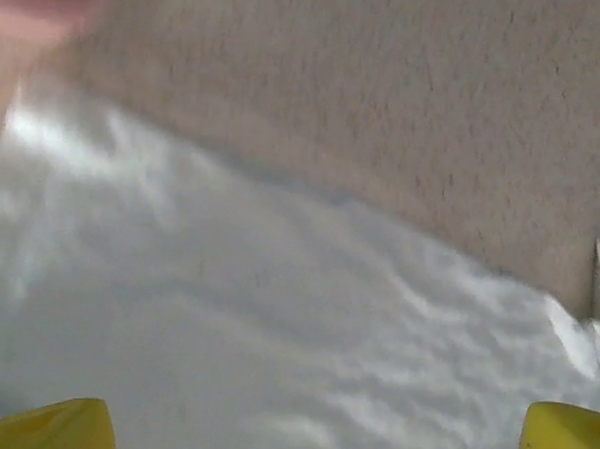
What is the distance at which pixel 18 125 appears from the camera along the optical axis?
23.9 cm

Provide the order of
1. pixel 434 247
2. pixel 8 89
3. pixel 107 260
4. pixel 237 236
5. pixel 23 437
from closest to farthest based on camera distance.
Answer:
pixel 23 437
pixel 8 89
pixel 107 260
pixel 237 236
pixel 434 247

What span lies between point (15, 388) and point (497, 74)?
337 millimetres

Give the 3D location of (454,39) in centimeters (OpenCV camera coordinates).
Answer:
(9.8, -11.8, 33.7)

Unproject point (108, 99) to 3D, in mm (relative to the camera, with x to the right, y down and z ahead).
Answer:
(-90, -59, 254)

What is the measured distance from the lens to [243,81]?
28.1 centimetres

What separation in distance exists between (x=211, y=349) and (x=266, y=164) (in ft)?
0.34

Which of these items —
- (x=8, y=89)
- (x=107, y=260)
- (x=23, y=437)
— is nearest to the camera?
(x=23, y=437)

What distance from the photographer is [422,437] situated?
0.36 m

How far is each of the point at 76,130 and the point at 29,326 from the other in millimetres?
94

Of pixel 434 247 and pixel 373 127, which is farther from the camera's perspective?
pixel 434 247

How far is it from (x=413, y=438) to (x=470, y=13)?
0.28m

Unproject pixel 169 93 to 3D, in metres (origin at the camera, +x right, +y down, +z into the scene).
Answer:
(-0.065, -0.065, 0.266)

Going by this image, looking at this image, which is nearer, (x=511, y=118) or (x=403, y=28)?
(x=403, y=28)

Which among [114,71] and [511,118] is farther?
[511,118]

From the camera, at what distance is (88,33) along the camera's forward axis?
0.25 metres

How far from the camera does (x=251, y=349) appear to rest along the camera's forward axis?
11.70 inches

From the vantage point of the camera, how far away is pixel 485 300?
1.211 ft

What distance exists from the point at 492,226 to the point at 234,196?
18.6cm

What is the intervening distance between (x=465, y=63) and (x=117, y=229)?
0.24 meters

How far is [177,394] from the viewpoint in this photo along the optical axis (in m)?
0.28

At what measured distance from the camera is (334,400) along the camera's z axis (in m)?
0.32

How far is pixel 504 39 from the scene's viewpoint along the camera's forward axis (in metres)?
0.35
